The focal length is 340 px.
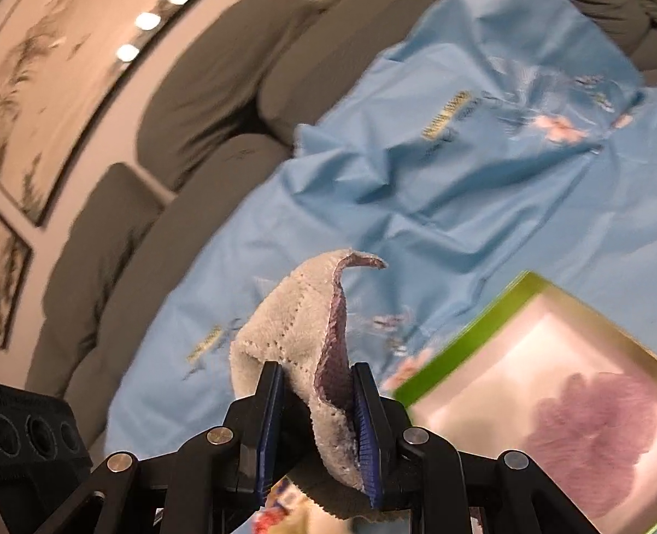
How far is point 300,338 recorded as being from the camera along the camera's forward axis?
0.116 meters

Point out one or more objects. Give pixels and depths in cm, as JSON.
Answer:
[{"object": "green-rimmed box", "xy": [525, 294], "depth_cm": 31.5}]

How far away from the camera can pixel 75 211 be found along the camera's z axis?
33.28 inches

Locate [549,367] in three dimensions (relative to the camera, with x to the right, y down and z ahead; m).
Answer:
(0.228, 0.099, 0.280)

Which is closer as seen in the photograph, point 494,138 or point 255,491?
point 255,491

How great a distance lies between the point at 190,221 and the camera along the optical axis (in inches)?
25.92

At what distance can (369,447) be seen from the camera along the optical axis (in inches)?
3.00

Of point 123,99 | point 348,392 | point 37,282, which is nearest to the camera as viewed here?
point 348,392

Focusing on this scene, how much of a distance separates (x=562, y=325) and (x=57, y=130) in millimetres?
1313

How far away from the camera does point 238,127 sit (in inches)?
27.58

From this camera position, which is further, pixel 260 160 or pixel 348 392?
pixel 260 160

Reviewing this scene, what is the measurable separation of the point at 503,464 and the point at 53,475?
0.159 meters

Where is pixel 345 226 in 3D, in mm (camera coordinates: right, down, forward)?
(25, -58, 478)

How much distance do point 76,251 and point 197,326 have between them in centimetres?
56.1

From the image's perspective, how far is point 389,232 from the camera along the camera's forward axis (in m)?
0.499

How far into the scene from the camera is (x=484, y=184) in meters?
0.449

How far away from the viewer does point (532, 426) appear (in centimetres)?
24.9

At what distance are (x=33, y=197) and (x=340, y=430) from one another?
1.261m
